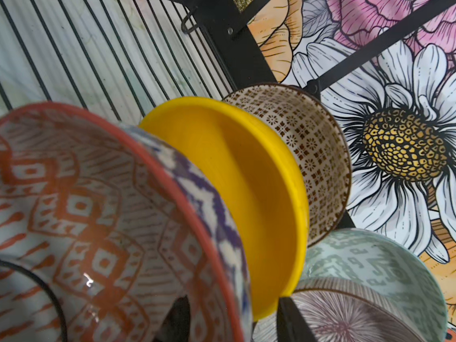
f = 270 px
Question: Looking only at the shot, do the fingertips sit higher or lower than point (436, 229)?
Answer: lower

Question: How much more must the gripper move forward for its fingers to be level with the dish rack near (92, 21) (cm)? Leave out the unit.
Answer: 17.9

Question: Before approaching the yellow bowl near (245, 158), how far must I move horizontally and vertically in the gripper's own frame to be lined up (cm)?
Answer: right by 0.7 and up by 3.1

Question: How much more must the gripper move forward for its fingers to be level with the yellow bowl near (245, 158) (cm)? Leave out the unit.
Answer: 5.1

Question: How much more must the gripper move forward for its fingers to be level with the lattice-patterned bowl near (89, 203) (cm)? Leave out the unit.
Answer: 4.4

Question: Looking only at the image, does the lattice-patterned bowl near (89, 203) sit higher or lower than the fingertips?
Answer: higher

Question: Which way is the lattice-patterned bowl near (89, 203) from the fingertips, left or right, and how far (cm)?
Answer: left by 6.6

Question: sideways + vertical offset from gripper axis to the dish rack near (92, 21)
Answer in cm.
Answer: left by 11.0 and up by 8.3

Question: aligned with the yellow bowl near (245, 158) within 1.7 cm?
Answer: no

